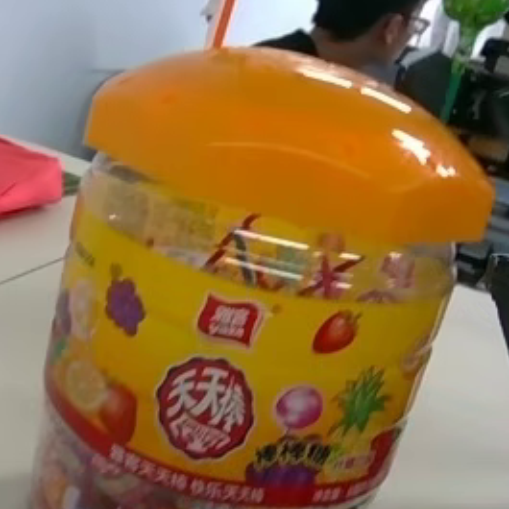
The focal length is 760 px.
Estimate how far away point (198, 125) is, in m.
0.208
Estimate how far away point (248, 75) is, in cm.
21.6
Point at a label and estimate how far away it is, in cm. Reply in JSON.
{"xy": [225, 390], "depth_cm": 20.9}
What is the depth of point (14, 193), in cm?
63.9
